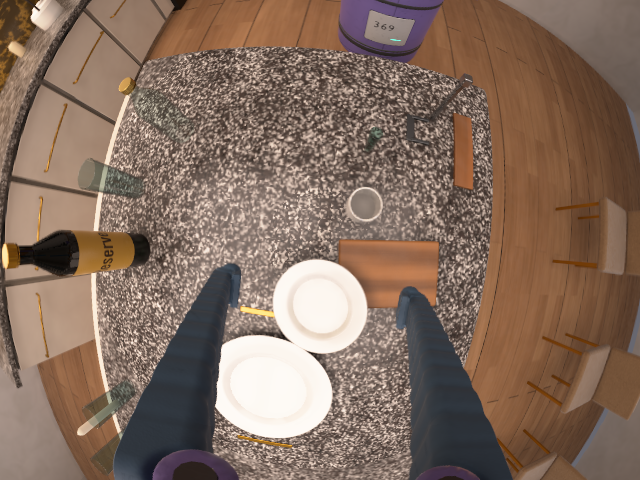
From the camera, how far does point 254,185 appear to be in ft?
1.563

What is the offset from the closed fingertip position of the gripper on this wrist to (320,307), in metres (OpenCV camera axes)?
(0.001, 0.059, 0.160)

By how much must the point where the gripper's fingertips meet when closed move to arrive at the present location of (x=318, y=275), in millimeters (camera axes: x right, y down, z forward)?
(-2, -2, 154)

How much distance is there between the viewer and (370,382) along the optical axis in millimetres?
476

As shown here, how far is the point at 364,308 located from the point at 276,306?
0.549 ft

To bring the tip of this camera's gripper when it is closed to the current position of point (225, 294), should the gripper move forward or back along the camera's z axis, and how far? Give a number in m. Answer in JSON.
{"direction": "back", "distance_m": 0.108}

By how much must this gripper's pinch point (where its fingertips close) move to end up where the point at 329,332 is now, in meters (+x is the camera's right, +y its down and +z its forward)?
(0.018, 0.108, 0.154)

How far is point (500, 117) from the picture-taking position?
1.383 metres

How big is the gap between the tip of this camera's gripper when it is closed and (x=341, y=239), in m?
0.179

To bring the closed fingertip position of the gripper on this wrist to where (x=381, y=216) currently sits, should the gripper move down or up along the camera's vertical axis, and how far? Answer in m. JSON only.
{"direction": "up", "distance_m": 0.112}

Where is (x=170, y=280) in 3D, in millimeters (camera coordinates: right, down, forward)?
(-325, 88, 475)

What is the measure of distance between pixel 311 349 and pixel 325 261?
0.172 metres

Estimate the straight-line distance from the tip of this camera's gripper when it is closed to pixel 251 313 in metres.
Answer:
0.240

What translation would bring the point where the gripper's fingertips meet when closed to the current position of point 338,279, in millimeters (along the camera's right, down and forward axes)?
(33, 3, 140)

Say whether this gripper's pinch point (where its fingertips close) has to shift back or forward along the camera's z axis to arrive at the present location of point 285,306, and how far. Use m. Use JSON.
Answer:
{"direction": "forward", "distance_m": 0.168}

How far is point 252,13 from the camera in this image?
1379 millimetres

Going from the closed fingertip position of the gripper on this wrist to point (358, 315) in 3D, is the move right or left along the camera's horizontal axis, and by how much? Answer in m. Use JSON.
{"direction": "right", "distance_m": 0.068}

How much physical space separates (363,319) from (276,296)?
16.8 cm

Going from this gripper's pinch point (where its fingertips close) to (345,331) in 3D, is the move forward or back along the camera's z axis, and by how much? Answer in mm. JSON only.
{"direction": "forward", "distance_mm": 135}

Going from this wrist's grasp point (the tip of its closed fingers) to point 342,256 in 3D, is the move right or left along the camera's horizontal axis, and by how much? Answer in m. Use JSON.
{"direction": "right", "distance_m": 0.041}
